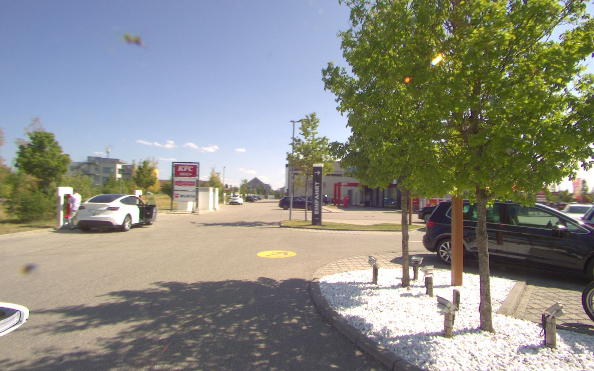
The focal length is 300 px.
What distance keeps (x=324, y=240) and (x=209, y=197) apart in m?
22.0

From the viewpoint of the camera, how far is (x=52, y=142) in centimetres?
2085

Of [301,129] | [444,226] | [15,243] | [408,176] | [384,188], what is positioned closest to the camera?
[408,176]

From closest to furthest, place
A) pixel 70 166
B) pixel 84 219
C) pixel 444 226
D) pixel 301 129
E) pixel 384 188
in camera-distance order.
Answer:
pixel 384 188, pixel 444 226, pixel 84 219, pixel 301 129, pixel 70 166

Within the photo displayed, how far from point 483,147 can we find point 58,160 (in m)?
26.1

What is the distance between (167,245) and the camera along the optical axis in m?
9.48

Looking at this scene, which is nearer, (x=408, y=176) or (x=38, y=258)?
(x=408, y=176)

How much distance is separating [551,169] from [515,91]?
967mm

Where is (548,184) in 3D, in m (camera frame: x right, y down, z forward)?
(2.14, -0.06, 2.59)

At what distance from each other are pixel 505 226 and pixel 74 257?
1015 centimetres

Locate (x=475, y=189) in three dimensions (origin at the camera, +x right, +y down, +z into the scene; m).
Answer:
(1.75, -0.01, 2.98)

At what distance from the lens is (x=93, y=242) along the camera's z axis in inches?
402

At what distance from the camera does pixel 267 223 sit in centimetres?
1719

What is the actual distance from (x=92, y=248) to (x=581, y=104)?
10893mm

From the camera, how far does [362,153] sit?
505cm

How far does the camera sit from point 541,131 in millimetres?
2577

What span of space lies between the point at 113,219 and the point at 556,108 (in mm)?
14583

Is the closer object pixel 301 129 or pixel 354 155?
pixel 354 155

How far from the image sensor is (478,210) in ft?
11.0

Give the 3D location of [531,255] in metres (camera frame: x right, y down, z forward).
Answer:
(4.75, 1.25, 6.16)

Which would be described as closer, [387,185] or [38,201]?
[387,185]

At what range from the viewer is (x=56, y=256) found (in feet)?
25.4

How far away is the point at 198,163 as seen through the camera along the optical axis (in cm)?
2746
